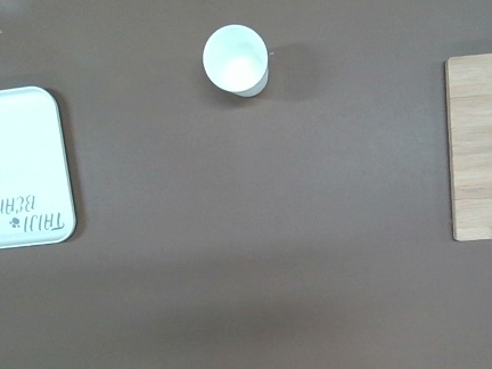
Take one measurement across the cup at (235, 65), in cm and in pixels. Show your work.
Actual size: about 8.9 cm
Edges: (235, 24), (235, 93)
Apparent size = 93 - 24 = 69 px
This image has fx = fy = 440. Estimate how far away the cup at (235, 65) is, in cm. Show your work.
Distance = focal length * actual size / apparent size = 440 * 8.9 / 69 = 56.8 cm
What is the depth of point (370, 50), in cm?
58.1
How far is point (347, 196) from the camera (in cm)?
60.4
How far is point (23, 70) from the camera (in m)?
0.615
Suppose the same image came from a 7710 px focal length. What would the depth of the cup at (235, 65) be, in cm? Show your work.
Distance = focal length * actual size / apparent size = 7710 * 8.9 / 69 = 994.5 cm
